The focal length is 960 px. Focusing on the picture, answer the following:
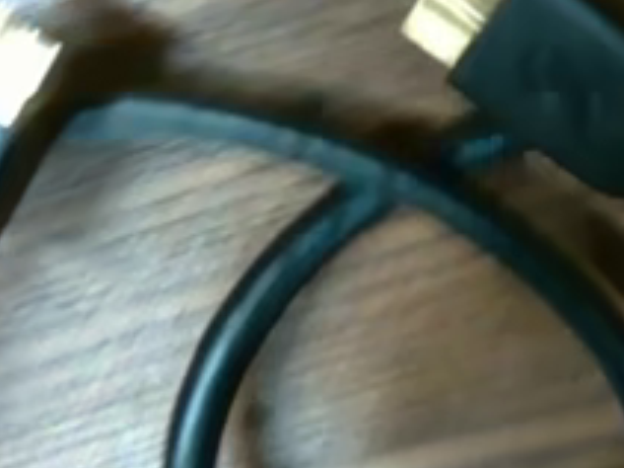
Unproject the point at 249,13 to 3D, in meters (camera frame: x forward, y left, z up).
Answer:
(0.102, 0.006, 0.022)

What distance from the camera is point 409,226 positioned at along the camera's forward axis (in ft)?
0.347

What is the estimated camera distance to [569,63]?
92 millimetres

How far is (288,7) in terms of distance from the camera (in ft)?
0.333

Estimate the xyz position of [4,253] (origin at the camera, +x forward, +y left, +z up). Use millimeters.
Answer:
(113, 32, -2)

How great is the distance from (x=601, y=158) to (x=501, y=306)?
2.2 cm

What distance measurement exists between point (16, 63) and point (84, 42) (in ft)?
0.034

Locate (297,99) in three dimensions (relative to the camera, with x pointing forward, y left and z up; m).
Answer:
(0.104, 0.001, 0.014)

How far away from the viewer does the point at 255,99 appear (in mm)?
104

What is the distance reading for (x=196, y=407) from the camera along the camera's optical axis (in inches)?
4.34

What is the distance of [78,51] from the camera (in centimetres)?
10.6

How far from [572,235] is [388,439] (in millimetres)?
33

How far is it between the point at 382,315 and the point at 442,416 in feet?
0.047

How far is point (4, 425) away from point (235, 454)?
0.086 ft

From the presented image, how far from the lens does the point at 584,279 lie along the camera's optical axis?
0.102m

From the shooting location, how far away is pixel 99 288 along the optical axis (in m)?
0.113

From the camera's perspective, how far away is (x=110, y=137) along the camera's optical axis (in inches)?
4.22
